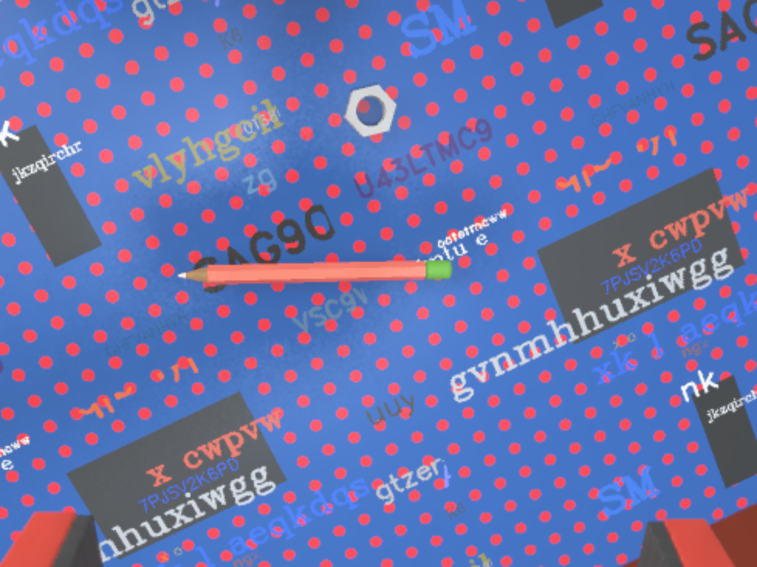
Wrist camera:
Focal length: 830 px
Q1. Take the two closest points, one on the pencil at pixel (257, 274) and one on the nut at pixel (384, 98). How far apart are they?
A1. 4.5 cm

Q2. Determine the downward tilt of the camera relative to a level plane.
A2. 79°

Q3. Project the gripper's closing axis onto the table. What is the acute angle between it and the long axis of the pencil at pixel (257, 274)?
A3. 1°

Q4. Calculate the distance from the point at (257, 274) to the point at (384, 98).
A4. 7.8 cm

